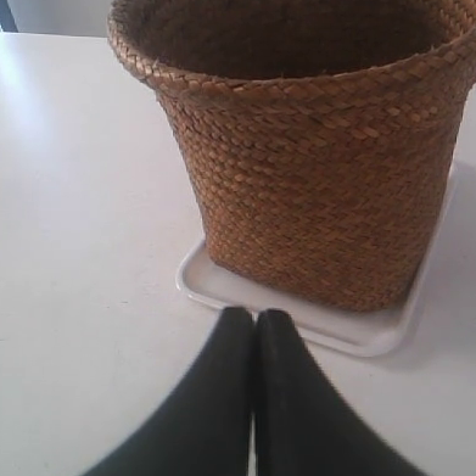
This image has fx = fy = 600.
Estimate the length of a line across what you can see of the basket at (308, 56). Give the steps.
Physical span ≈ 23.5 cm
Edges: (113, 6), (454, 140)
Span in pixels = √((454 - 113)² + (140 - 6)²) = 366 px
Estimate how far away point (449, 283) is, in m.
0.482
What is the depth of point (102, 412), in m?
0.424
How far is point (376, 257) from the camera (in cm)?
42.0
